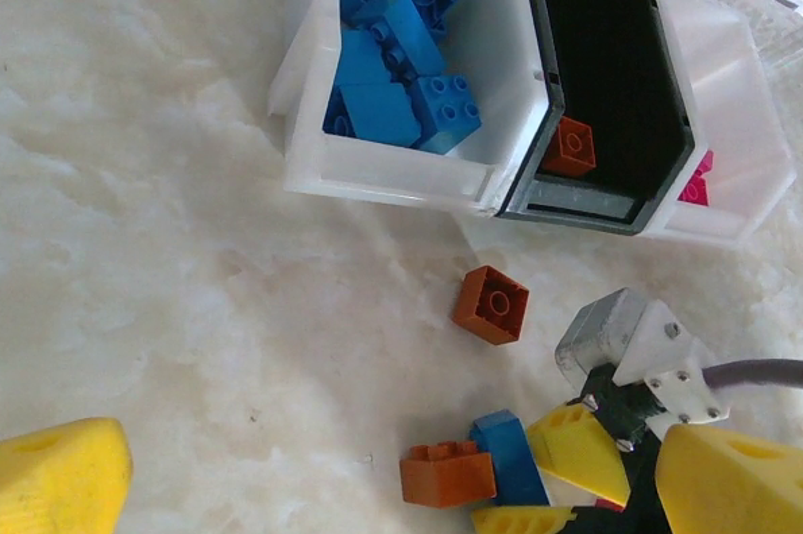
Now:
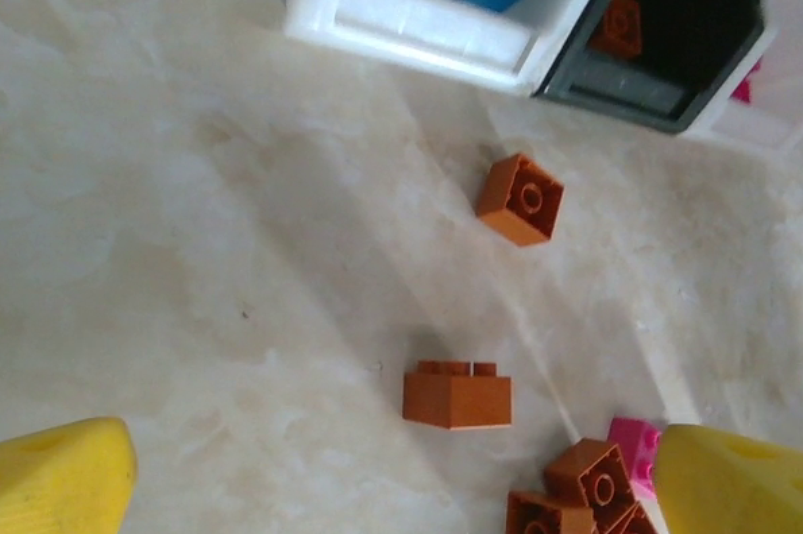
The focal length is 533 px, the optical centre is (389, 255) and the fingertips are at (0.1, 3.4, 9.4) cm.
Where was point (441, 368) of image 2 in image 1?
[429, 454]
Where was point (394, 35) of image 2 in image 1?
[371, 182]
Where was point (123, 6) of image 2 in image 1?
[158, 175]
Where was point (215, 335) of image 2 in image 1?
[227, 437]
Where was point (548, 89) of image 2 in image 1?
[508, 210]
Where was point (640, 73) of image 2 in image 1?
[590, 189]
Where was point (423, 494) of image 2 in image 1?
out of view
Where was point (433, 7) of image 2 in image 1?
[399, 159]
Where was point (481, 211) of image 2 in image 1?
[457, 316]
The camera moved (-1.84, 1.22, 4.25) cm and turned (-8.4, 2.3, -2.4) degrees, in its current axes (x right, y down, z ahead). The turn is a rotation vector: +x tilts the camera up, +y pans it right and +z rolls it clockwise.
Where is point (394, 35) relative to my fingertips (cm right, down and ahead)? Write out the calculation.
Same point in image 1: (371, 182)
Lens distortion: small
Corrected for the turn = (371, 182) rotated by (8.4, -2.3, 2.4) degrees = (353, 99)
Shift in y = 99 - 35 = 64 px
Pixels from centre = 99 - 255 = -156 px
Depth = (focal length × move down - pixels from centre × move ahead) / shift = (533 × 1.22 - (-156) × 4.25) / 64 = (650.26 - (-663)) / 64 = 1313.26 / 64 = 20.5 cm
Right of the camera = (x - centre x) × depth / focal length = (394 - 389) × 20.5 / 533 = 0.2 cm
Down from the camera = (y - centre y) × depth / focal length = (35 - 255) × 20.5 / 533 = -8.5 cm
Offset = (right, down, depth) - fingertips = (0.2, -8.5, 20.5) - (0.1, 3.4, 9.4) = (0.1, -11.9, 11.1) cm
Between the fingers? no
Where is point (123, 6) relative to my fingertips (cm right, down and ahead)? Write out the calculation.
Same point in image 1: (158, 175)
Lens distortion: small
Corrected for the turn = (158, 175) rotated by (8.4, -2.3, 2.4) degrees = (129, 80)
Shift in y = 80 - 6 = 74 px
Pixels from centre = 80 - 255 = -175 px
Depth = (focal length × move down - pixels from centre × move ahead) / shift = (533 × 1.22 - (-175) × 4.25) / 74 = (650.26 - (-743.75)) / 74 = 1394.01 / 74 = 18.8 cm
Right of the camera ≈ -9.5 cm
Down from the camera ≈ -8.9 cm
Offset = (right, down, depth) - fingertips = (-9.5, -8.9, 18.8) - (0.1, 3.4, 9.4) = (-9.6, -12.3, 9.4) cm
Between the fingers? no
